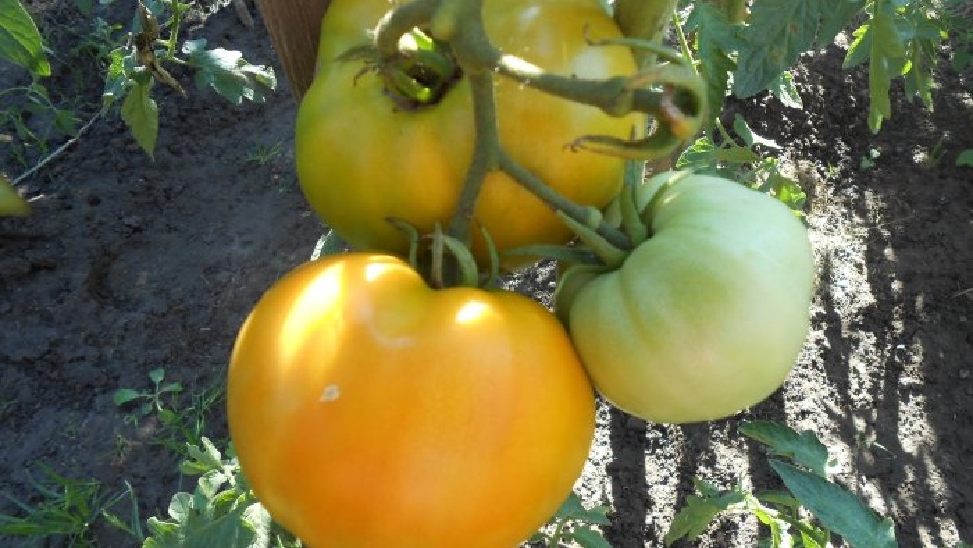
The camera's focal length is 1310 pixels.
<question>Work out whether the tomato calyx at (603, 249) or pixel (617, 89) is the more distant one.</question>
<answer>the tomato calyx at (603, 249)</answer>
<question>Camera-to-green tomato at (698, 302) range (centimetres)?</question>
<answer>33.0 cm</answer>
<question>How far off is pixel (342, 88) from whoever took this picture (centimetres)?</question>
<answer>35.7 cm</answer>
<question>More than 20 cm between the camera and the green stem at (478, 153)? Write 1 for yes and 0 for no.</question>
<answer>1</answer>
